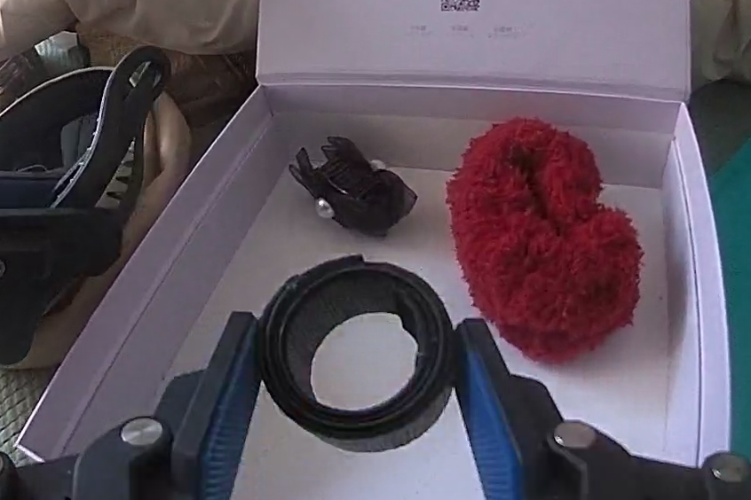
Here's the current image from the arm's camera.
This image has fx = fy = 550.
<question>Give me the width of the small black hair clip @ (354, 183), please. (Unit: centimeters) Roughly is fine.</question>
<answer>3 centimeters</answer>
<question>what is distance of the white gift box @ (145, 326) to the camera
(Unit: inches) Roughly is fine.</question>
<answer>9 inches</answer>
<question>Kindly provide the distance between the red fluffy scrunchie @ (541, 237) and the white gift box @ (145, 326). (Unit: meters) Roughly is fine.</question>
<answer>0.17 meters</answer>
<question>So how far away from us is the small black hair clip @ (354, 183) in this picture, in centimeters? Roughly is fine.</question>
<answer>27 centimeters</answer>
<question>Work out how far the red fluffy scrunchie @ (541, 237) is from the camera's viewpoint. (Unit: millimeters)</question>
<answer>190 millimeters</answer>
